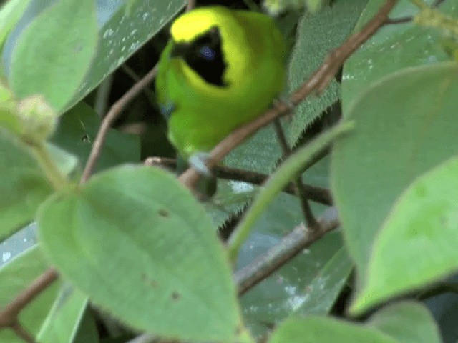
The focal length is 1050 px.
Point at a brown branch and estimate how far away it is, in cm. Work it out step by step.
Location: (250, 179)
Edges: (146, 158), (330, 196)
Apparent size = √((330 - 146)² + (196 - 158)²) = 188 px
True size ≈ 8.8 cm
Depth = focal length · true size / apparent size = 1050 · 8.8 / 188 = 49.1 cm
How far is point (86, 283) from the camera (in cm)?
32.5
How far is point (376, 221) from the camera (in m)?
0.33
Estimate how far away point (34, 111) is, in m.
0.33
